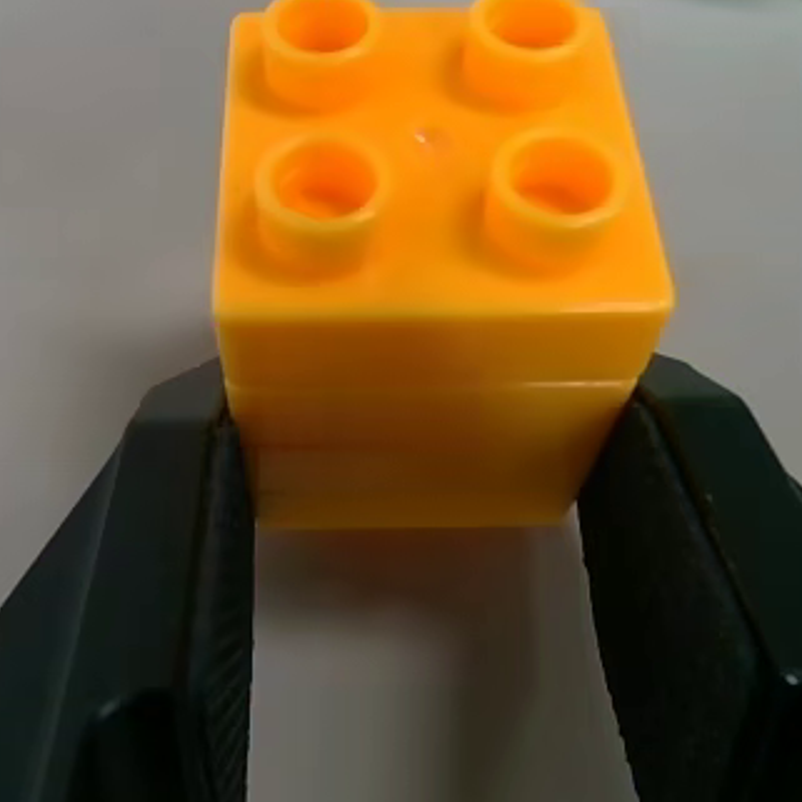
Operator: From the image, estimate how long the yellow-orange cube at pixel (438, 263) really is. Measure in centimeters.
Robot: 4.8
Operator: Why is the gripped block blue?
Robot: It isn't blue; it's yellow-orange.
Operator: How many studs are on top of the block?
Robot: Four studs
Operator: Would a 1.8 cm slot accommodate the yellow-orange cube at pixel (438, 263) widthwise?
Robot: nope
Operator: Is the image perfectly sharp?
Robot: No, the image looks somewhat soft and blurry.
